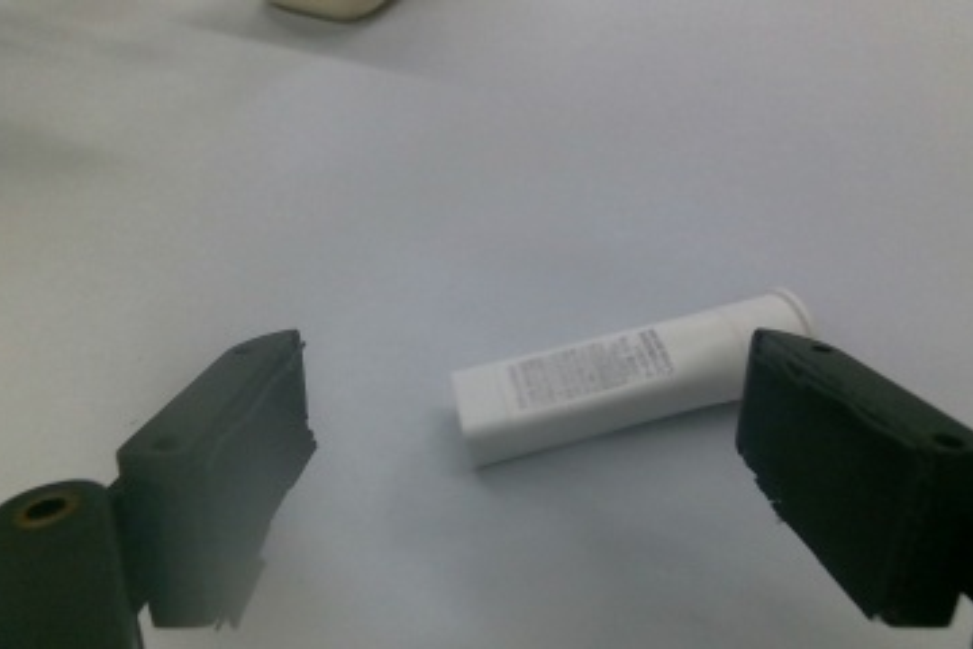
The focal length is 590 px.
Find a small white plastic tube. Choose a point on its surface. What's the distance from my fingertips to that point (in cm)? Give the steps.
Where the fingertips would meet: pixel (518, 358), depth ≈ 11.2 cm
Small white plastic tube: pixel (541, 398), depth ≈ 14.0 cm
Ahead = object depth − fingertip depth = 14.0 − 11.2 = 2.8 cm
Right of the fingertips ≈ 0.8 cm
Down from the fingertips ≈ 1.1 cm
Total distance = √(ahead² + right² + down²) = √(2.8² + 0.8² + 1.1²) = 3.1 cm
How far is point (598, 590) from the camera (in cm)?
13.3
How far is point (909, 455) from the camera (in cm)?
6.5
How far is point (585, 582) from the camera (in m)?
0.134
